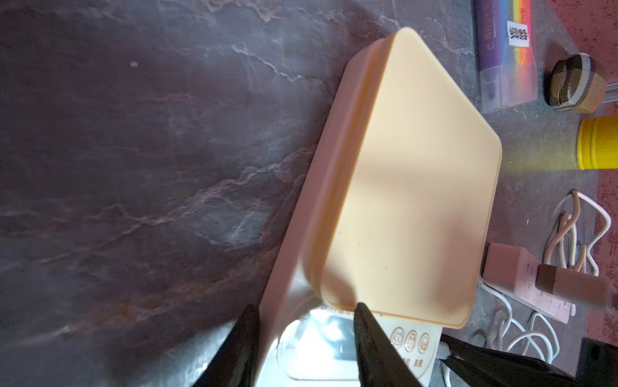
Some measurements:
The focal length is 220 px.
How far does the camera sit from the spot at pixel x=292, y=197?
1: 23 centimetres 2: 11 centimetres
Answer: 2
Distance of the spot at pixel x=230, y=21 from the lens?
1: 20 centimetres 2: 9 centimetres
Answer: 2
Is it the spot at pixel x=547, y=268 or the spot at pixel x=303, y=261 that's closer to the camera?
1: the spot at pixel x=303, y=261 2: the spot at pixel x=547, y=268
Answer: 1
What distance is there between the spot at pixel x=230, y=21 and the spot at pixel x=292, y=197?
1: 13 centimetres 2: 8 centimetres
Answer: 2
